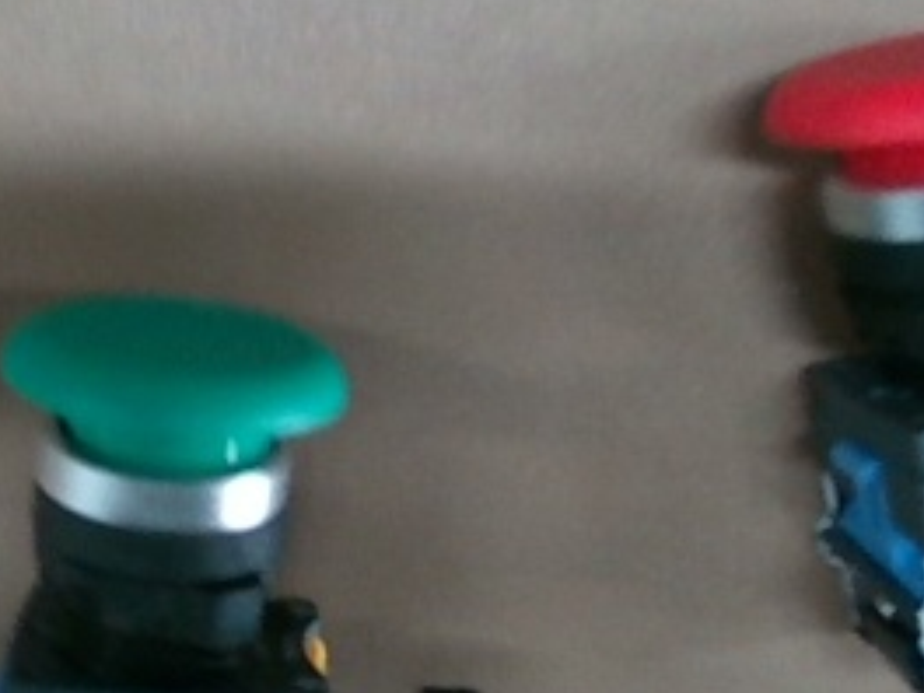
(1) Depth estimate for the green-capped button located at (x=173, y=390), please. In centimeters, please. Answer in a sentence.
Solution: From the viewpoint of this photo, the green-capped button located at (x=173, y=390) is 15.2 cm away.
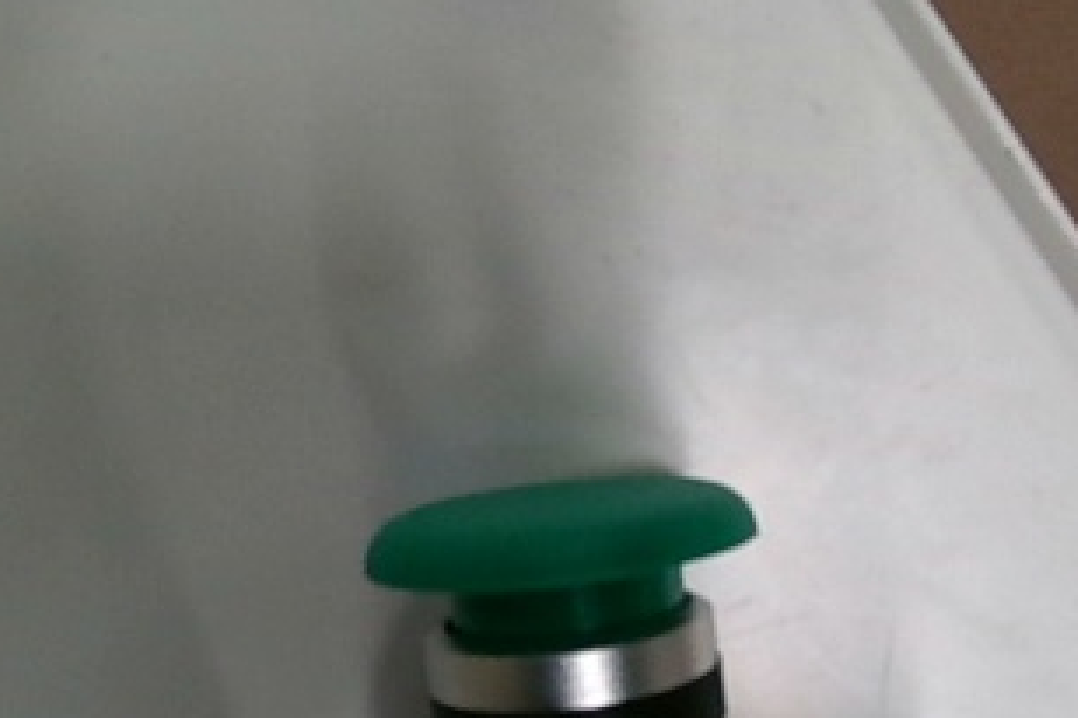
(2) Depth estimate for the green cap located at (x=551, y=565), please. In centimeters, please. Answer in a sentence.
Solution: From the viewpoint of this photo, the green cap located at (x=551, y=565) is 12.4 cm away.
